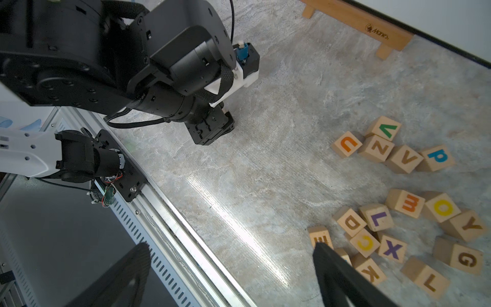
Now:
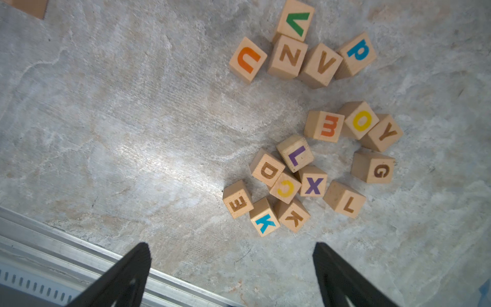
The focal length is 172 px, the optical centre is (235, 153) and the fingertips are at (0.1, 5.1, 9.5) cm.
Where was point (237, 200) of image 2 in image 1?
[321, 237]
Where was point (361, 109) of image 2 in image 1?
[442, 198]
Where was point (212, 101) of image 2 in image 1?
[313, 162]
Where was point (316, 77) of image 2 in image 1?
[400, 165]
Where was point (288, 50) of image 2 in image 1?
[379, 144]
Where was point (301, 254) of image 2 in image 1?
out of view
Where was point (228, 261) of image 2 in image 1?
[295, 297]
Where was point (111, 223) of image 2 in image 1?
[216, 224]
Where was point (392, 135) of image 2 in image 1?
[476, 229]
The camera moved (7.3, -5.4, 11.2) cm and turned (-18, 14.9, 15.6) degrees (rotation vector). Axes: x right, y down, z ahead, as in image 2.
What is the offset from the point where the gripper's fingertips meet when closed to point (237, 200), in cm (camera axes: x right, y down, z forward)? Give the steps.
Same point in image 1: (321, 237)
Lens distortion: small, but non-square pixels can throw off triangulation
Estimated depth ≈ 21.3 cm
Right of the camera ≈ 0.3 cm
Down from the camera ≈ 5.4 cm
Offset = (right, down, depth) - fingertips = (0.3, 5.4, 21.3) - (0.1, 5.1, 9.5) = (0.2, 0.3, 11.8) cm
Between the fingers? no
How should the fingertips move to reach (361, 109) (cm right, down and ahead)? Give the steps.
Same point in image 1: (442, 198)
Lens distortion: small
With the camera's turn undone = (442, 198) rotated by (18, -14.9, -15.6) degrees = (356, 100)
Disparity in y = 100 - 109 = -9 px, too small to triangulate
Estimated depth ≈ 19.1 cm
Right of the camera ≈ 14.1 cm
Down from the camera ≈ -4.6 cm
Offset = (right, down, depth) - fingertips = (14.1, -4.6, 19.1) - (0.1, 5.1, 9.5) = (14.0, -9.7, 9.6) cm
Between the fingers? no
